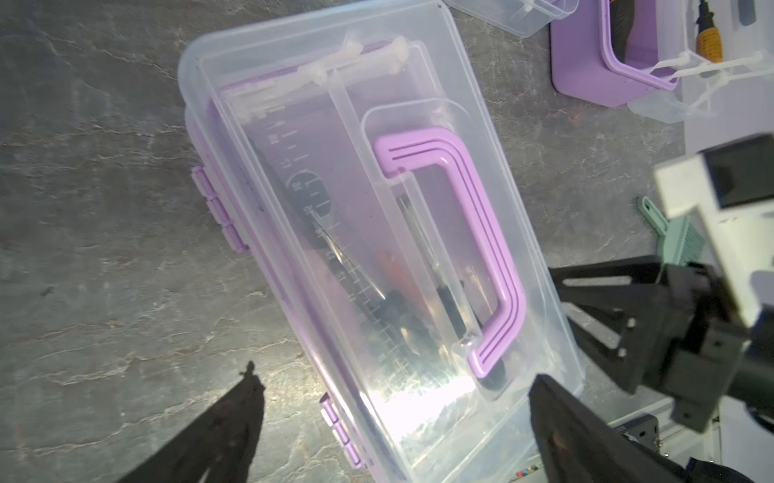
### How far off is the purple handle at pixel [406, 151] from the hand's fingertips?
I'd put it at 3.7in.

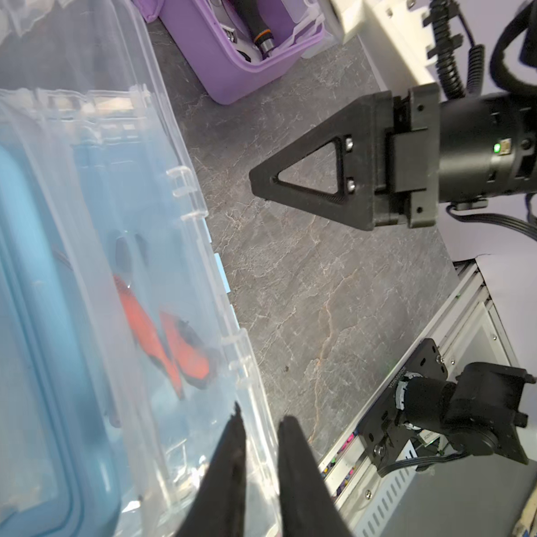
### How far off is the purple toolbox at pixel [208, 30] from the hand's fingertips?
I'd put it at 12.8in.

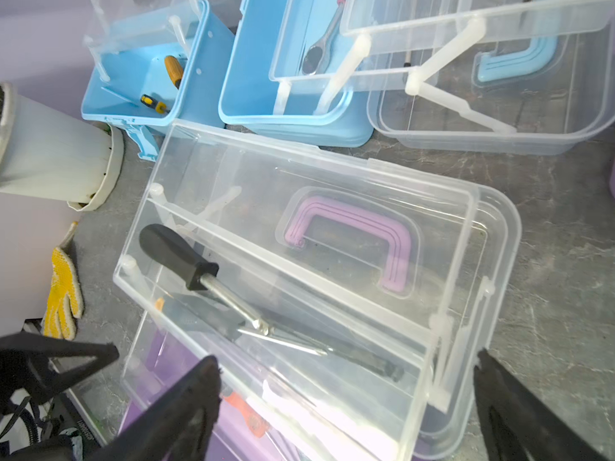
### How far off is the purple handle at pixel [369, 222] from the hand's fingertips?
I'd put it at 6.9in.

